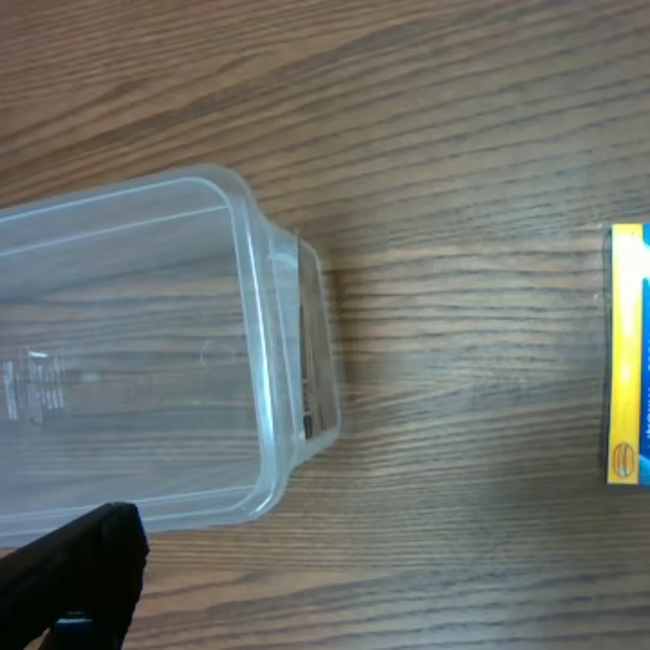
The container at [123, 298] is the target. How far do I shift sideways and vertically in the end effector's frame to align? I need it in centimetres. Left: 17.0 cm, down: 5.6 cm
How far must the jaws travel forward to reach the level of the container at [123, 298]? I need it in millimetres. 240 mm
